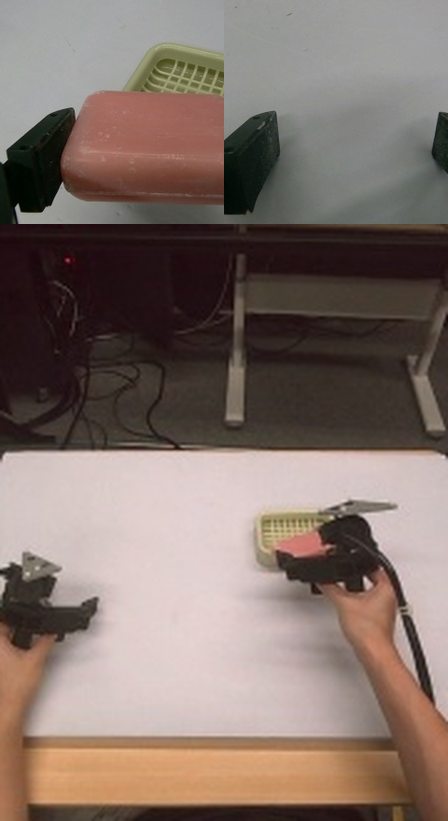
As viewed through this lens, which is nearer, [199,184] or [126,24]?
[199,184]

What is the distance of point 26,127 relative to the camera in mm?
217

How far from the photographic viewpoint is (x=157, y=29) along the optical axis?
0.251 metres

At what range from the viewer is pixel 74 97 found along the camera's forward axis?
224 millimetres

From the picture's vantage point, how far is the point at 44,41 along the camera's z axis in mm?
290

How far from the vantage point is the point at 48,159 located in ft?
0.243

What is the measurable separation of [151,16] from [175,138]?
240 millimetres

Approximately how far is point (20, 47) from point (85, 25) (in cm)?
9.2

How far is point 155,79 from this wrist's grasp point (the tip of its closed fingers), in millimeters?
91

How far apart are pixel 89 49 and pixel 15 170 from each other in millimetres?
214

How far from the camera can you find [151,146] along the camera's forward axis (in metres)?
0.072

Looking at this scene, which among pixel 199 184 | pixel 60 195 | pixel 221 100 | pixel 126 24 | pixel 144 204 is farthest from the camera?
pixel 126 24

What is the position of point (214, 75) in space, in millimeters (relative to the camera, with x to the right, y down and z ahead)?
(96, -35, 179)

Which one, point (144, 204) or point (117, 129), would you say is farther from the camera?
point (144, 204)

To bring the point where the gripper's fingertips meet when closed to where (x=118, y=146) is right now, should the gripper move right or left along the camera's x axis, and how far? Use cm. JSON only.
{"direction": "left", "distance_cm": 2.2}

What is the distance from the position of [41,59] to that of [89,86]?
8.7 cm

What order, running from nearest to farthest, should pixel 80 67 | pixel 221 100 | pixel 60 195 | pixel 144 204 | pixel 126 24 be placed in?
1. pixel 221 100
2. pixel 144 204
3. pixel 60 195
4. pixel 80 67
5. pixel 126 24

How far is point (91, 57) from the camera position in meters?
0.251

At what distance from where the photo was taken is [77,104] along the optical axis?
21.8 cm

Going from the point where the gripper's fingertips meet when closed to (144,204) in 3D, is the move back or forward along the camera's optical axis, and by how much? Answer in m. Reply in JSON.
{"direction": "forward", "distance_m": 0.040}

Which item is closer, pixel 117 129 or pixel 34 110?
pixel 117 129

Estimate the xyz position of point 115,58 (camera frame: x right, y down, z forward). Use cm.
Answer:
(0.5, -6.3, 24.1)

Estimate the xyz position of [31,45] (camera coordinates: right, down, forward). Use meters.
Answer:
(-0.108, -0.091, 0.292)

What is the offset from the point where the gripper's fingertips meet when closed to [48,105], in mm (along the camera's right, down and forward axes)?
(-91, -15, 116)

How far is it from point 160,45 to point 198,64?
4.0 cm

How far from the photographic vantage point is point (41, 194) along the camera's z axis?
2.80 inches
